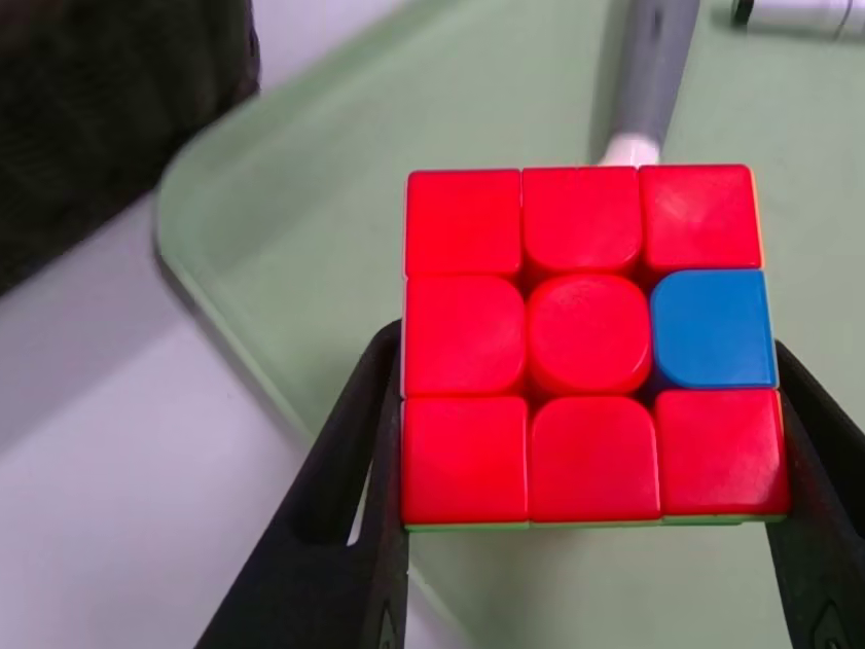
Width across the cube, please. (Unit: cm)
6.0cm
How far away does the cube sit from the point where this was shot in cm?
10.7cm
